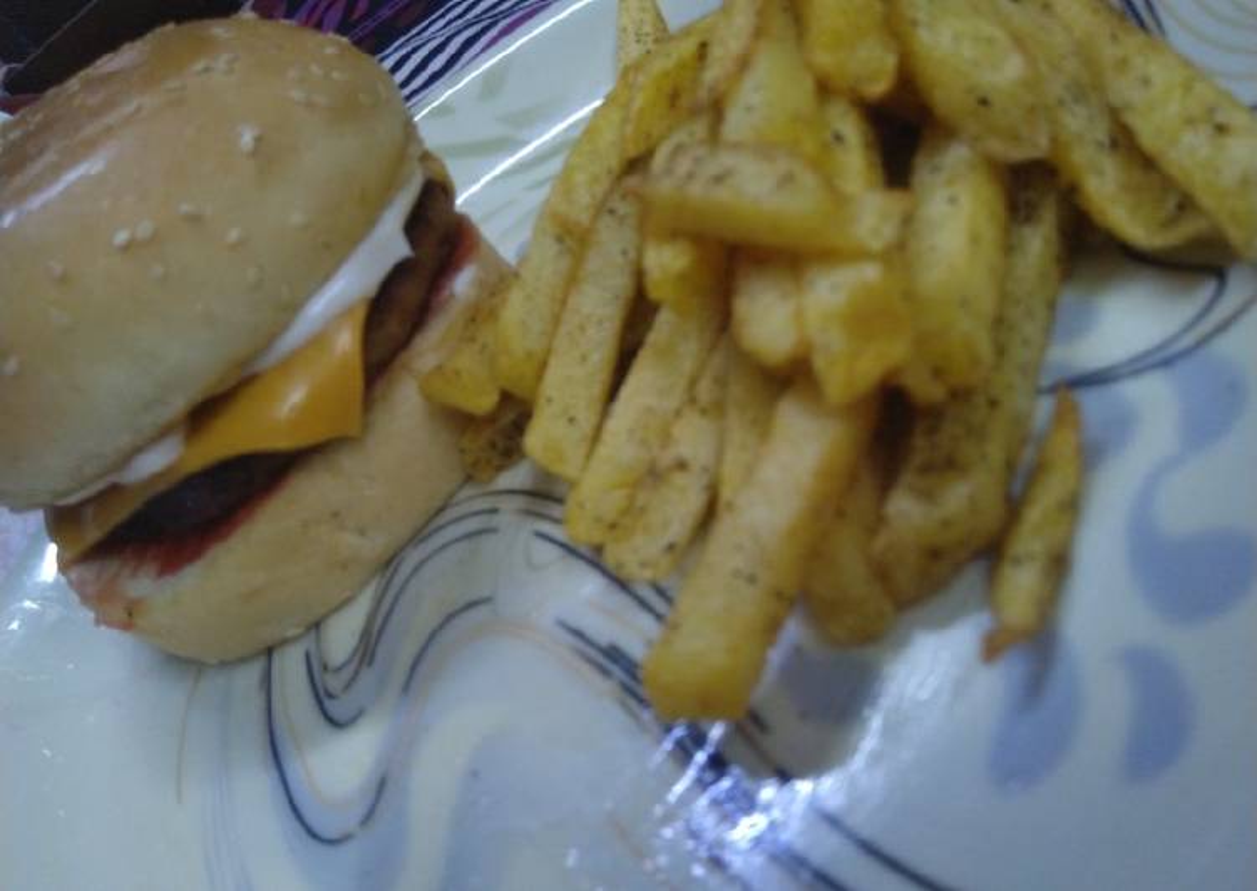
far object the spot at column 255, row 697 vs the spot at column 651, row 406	The spot at column 255, row 697.
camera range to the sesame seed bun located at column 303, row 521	0.352 meters.
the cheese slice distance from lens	0.336 meters.
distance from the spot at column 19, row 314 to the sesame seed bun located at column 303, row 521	0.067 meters.
